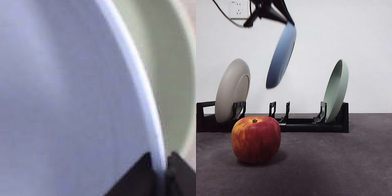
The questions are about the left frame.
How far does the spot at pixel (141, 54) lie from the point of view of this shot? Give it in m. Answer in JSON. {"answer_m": 0.332}
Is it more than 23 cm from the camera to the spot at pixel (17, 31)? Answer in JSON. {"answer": false}
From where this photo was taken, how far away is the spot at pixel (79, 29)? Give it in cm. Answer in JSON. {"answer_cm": 14.5}
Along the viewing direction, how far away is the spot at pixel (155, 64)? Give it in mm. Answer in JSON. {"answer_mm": 323}
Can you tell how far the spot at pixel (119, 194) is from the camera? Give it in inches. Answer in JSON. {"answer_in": 4.1}
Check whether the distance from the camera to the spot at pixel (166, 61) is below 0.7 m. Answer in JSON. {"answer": true}
